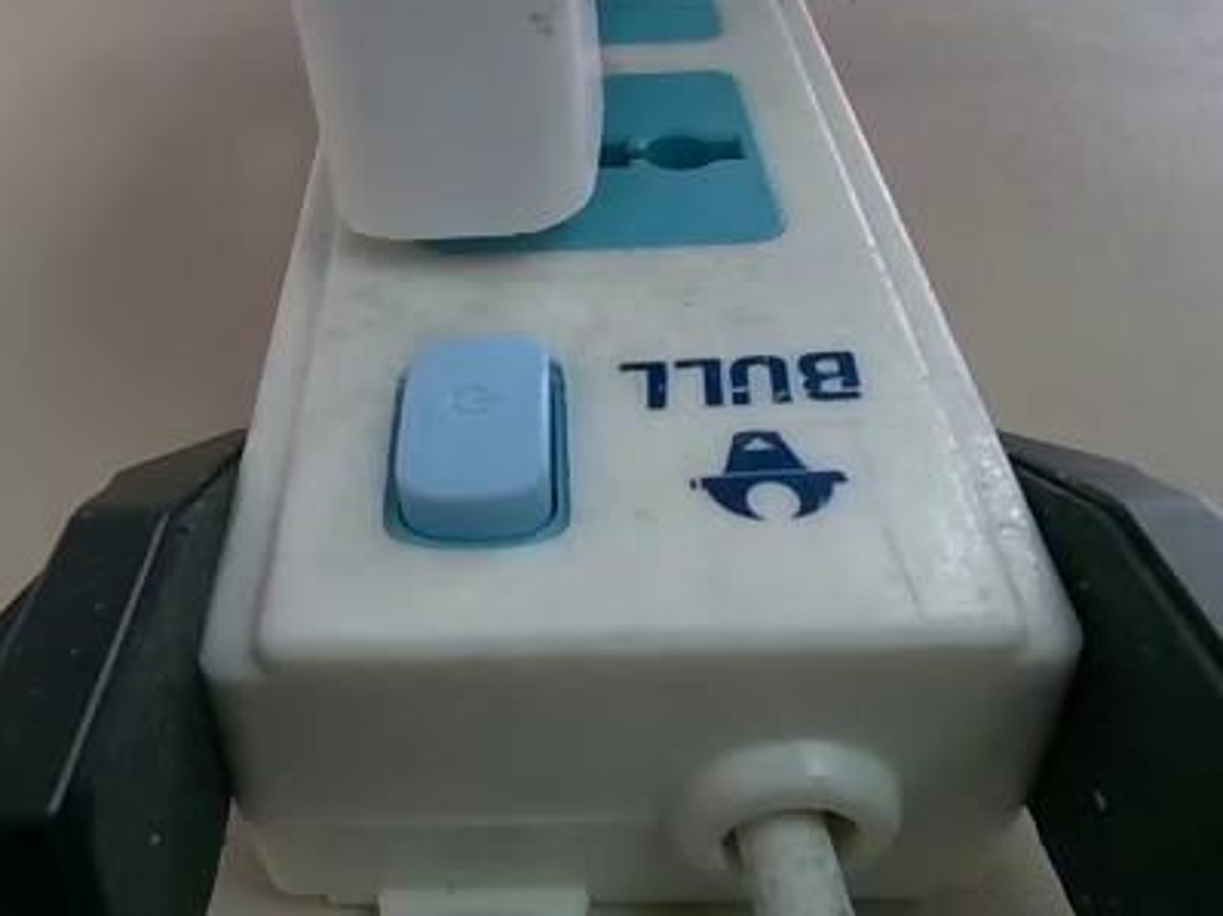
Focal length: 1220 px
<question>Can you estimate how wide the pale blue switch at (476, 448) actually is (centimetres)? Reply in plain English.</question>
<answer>Measured across, the pale blue switch at (476, 448) comes to 1 centimetre.</answer>
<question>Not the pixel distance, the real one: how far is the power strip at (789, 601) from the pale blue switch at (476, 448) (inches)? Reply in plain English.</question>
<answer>The vector from the power strip at (789, 601) to the pale blue switch at (476, 448) has a length of 1 inch.</answer>
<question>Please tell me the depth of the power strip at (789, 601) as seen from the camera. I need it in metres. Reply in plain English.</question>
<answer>Relative to the camera, the power strip at (789, 601) sits at a depth of 0.08 metres.</answer>
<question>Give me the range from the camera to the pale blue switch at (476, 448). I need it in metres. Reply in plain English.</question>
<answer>The range from the camera to the pale blue switch at (476, 448) is 0.09 metres.</answer>
